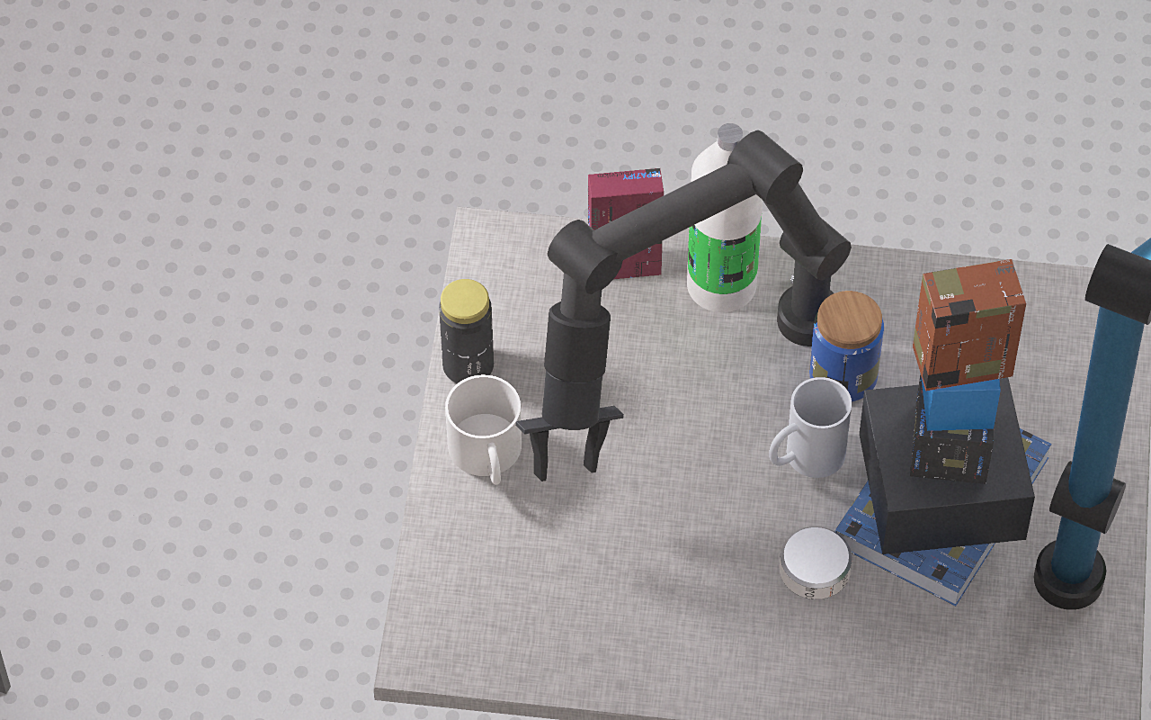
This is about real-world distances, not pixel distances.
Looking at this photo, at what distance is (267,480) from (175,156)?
641 mm

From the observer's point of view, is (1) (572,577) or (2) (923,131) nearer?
(1) (572,577)

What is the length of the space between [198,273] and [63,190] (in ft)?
0.916

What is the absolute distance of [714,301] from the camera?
14.130 ft

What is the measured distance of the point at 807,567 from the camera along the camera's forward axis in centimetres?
407.8

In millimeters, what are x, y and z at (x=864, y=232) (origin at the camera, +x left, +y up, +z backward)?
(-460, 203, -5493)

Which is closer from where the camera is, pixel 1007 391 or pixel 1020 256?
pixel 1007 391

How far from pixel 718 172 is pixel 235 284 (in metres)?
1.670

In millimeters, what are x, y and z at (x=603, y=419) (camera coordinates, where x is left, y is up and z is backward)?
(-33, -70, -4060)

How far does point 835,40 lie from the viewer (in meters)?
5.710

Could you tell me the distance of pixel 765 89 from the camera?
5.654 m

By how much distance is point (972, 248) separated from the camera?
547.5 cm

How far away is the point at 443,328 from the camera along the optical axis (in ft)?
13.711

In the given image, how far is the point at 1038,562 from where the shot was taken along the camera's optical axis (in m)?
4.083

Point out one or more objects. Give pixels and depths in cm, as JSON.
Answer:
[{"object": "can", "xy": [815, 562], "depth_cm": 408.2}]

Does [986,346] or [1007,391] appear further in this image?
[1007,391]

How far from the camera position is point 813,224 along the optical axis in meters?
4.078

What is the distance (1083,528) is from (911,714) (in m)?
0.295
